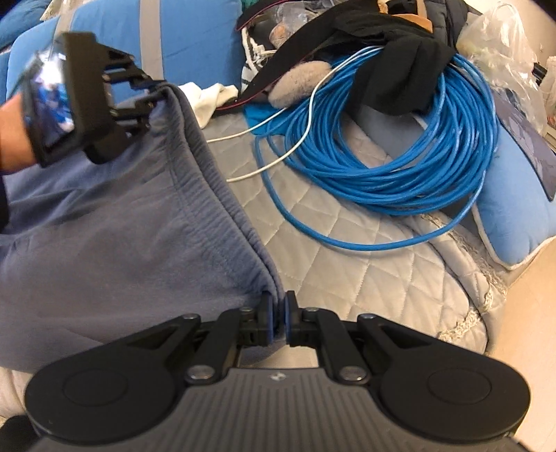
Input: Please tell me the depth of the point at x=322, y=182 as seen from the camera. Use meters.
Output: 0.294 m.
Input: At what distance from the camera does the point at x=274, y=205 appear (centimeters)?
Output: 26.8 cm.
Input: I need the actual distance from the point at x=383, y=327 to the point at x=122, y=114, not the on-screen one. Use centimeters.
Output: 26.9 cm.
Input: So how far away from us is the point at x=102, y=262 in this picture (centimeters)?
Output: 17.8 cm.
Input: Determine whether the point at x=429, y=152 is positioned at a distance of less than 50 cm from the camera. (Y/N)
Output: Y.
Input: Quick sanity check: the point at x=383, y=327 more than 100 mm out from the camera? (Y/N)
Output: N.
